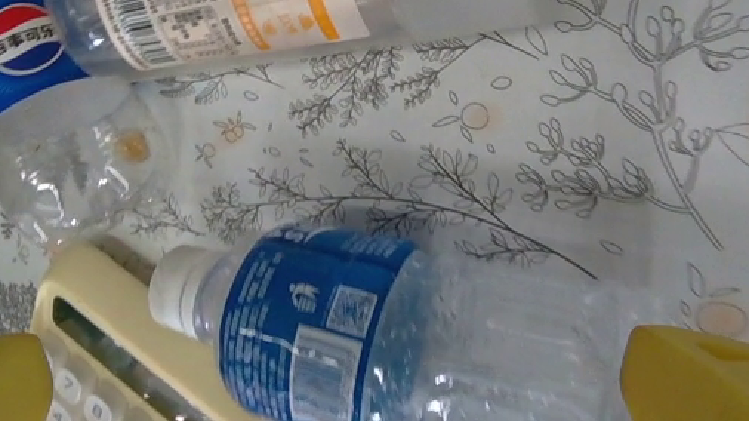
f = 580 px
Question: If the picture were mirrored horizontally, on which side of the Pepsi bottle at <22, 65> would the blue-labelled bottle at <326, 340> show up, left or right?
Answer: left

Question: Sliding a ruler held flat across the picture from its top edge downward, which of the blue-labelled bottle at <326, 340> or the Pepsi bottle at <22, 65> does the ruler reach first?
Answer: the Pepsi bottle

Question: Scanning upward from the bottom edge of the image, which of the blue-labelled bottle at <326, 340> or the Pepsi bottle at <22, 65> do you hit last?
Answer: the Pepsi bottle

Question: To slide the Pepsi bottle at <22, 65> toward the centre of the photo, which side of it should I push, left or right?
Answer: left

